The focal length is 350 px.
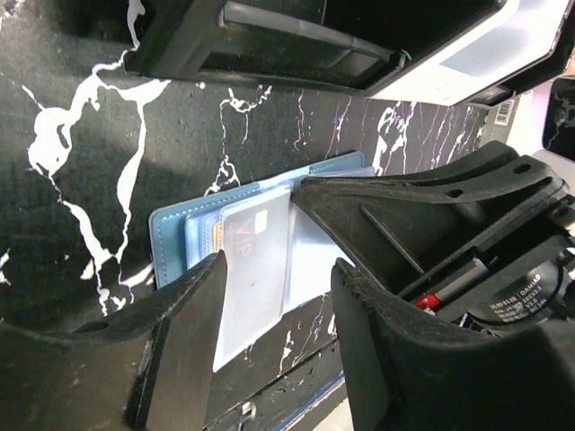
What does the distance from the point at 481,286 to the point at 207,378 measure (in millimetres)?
139

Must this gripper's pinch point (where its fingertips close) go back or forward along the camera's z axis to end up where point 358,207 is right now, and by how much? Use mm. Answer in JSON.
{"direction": "forward", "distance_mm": 40}

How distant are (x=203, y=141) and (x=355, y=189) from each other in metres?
0.082

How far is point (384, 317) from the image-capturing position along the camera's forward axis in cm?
8.1

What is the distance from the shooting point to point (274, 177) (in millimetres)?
188

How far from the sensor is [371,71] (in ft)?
0.492

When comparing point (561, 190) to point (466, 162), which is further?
point (466, 162)

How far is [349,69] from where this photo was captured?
0.142m

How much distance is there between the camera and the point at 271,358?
0.261 meters

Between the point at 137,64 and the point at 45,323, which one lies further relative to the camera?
the point at 45,323

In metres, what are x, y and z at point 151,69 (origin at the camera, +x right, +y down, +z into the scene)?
(-0.032, -0.037, 0.087)

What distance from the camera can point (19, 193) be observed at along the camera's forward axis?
0.105 meters

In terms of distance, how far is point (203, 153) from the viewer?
0.491 ft

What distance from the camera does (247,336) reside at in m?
0.206

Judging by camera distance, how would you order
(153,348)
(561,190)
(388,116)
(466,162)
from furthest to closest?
(388,116), (466,162), (561,190), (153,348)

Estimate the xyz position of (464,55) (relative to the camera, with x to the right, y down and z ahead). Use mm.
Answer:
(126, -112, 239)

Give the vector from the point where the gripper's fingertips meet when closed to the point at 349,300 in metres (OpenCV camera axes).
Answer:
(0.022, 0.006, -0.045)

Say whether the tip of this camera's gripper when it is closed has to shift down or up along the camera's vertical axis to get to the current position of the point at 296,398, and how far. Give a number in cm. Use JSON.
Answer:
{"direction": "down", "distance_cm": 15.0}

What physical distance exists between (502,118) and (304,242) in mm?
382

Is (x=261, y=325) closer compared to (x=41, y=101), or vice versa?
(x=41, y=101)

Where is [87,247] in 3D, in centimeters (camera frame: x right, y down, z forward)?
(-7.0, 1.1, 12.7)

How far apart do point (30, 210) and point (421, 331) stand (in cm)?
11.6

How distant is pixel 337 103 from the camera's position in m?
0.208

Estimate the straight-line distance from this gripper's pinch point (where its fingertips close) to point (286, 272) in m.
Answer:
0.066

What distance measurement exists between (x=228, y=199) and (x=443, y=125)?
10.91 inches

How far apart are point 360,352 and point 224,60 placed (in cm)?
8.9

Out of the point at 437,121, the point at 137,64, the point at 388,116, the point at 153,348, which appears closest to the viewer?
the point at 153,348
